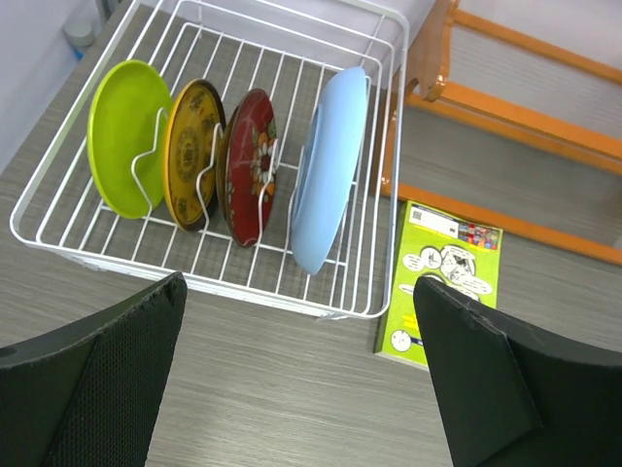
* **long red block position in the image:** Not in frame.
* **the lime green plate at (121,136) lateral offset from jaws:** Left by 16.8 cm.
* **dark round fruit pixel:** No dark round fruit in view.
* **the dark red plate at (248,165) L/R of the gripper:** Left.
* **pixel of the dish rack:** (283,108)
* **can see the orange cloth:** N.
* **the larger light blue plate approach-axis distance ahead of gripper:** 14.3 cm.
